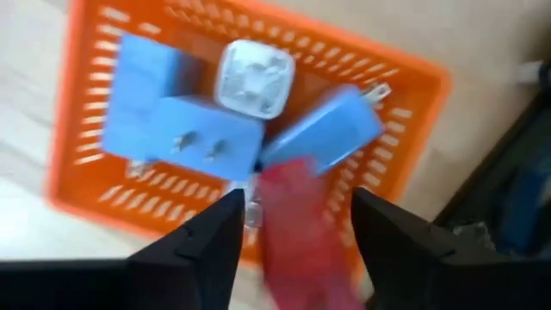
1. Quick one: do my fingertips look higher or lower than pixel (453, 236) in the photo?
Higher.
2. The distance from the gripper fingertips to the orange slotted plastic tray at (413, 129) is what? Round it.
6 cm.
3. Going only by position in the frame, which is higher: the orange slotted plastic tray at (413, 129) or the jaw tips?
The orange slotted plastic tray at (413, 129).
